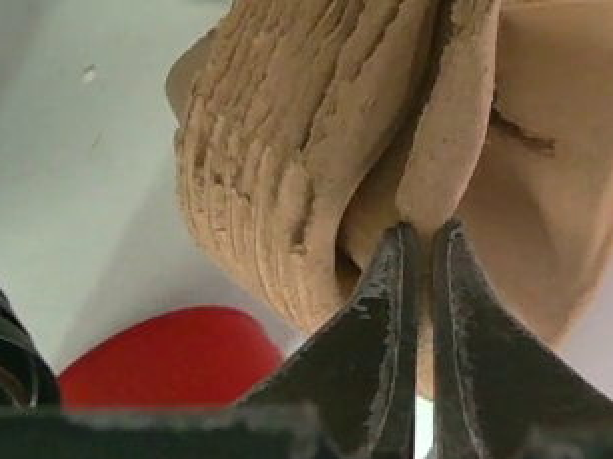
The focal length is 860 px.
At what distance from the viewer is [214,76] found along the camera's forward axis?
0.520 ft

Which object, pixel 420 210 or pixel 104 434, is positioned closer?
pixel 104 434

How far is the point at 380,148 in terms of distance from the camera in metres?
0.141

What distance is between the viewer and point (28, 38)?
212mm

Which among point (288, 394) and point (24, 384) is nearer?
point (288, 394)

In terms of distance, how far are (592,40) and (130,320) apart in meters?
0.185

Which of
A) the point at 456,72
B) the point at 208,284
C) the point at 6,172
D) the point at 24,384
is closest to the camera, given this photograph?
the point at 456,72

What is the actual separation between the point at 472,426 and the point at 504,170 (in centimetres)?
11.9

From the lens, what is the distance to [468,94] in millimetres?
132

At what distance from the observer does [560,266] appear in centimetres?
17.7

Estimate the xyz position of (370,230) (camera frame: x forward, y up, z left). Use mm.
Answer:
(144, 0, -11)

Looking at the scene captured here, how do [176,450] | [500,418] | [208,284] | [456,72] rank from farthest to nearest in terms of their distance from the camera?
[208,284], [456,72], [500,418], [176,450]

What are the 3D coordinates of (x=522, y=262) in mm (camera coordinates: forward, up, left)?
(176, -7, -45)

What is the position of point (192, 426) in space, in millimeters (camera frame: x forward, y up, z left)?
(35, -8, 4)

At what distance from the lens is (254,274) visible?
167 mm

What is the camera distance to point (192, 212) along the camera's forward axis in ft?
0.565

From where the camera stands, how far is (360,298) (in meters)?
0.107

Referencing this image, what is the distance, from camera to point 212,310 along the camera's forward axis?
31.5 centimetres

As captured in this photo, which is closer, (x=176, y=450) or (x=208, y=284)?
(x=176, y=450)

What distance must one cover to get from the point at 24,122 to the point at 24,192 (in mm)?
23

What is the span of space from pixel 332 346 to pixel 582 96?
0.107 m

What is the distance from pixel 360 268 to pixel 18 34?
0.360 ft

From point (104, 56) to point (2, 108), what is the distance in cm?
2.7
